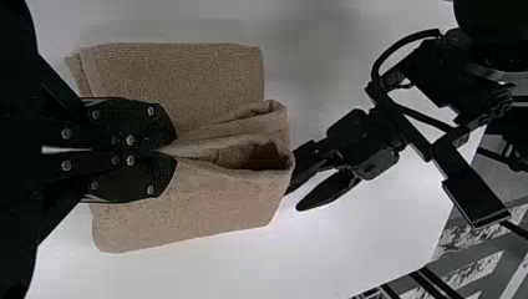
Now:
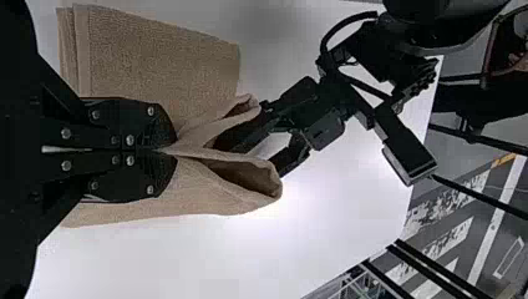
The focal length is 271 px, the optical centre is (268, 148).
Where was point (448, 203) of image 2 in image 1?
[478, 232]
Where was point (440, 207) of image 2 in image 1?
[468, 235]
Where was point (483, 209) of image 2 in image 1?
[516, 244]
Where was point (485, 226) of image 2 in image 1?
[515, 262]
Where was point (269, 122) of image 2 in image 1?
moved
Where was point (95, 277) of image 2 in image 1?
[105, 263]
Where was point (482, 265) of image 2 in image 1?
out of view
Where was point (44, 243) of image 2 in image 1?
hidden
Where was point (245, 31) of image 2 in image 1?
[296, 19]
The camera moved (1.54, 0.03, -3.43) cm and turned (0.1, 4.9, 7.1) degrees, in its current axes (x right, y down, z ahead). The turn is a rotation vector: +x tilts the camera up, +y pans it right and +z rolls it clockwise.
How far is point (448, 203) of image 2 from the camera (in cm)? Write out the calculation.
Match in image 1: (478, 232)
Lens distortion: small
Without the rotation = (478, 232) rotated by (-0.1, -4.9, -7.1) degrees = (451, 204)
Parallax in x = 451 - 448 = 3 px, too small to triangulate
Depth ≈ 319.5 cm
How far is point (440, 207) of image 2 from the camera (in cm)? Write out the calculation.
Match in image 1: (468, 235)
Lens distortion: small
Without the rotation = (468, 235) rotated by (-0.1, -4.9, -7.1) degrees = (443, 208)
Parallax in x = 443 - 440 = 3 px, too small to triangulate
Depth ≈ 308.5 cm
